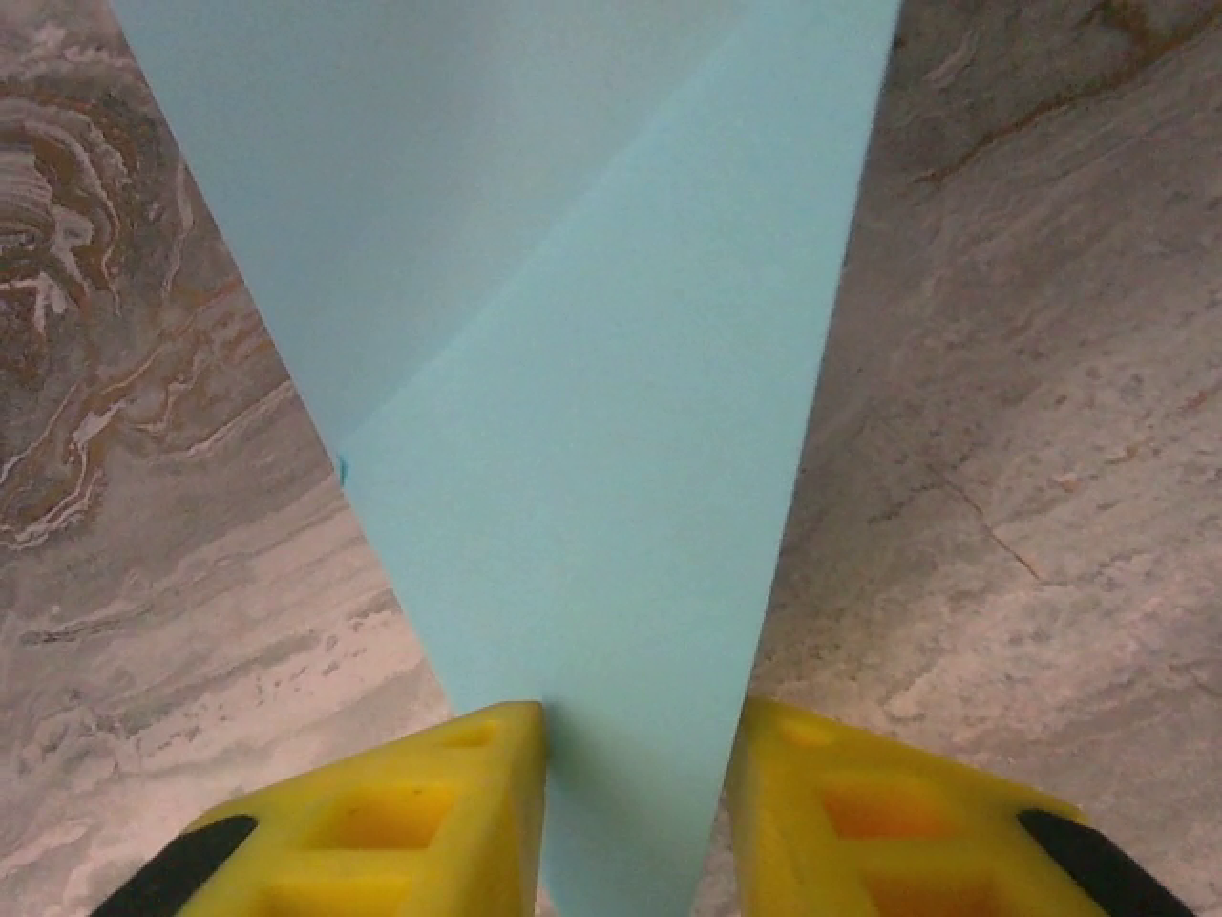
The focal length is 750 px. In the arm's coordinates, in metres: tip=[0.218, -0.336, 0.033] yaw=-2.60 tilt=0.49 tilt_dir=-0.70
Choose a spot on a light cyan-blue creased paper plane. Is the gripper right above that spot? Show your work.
Light cyan-blue creased paper plane: at (537, 234)
Where the gripper would land: (631, 740)
Error right in the picture ≈ -0.014 m
Error up in the picture ≈ 0.066 m
Picture right, in the arm's axes = (cos(yaw), sin(yaw)) = (cos(-2.60), sin(-2.60)) = (-0.857, -0.516)
Picture up, in the arm's axes = (-sin(yaw), cos(yaw)) = (0.516, -0.857)
Move = error right × picture right + error up × picture up = -0.014 × (-0.857, -0.516) + 0.066 × (0.516, -0.857) = (0.046, -0.049) m
New position = tip + move = (0.218, -0.336) + (0.046, -0.049) = (0.264, -0.385) m
Length of the move = √(0.046² + (-0.049)²) = 0.067 m
Lined up (within 0.02 m)? 0.067 ≥ 0.02, so no
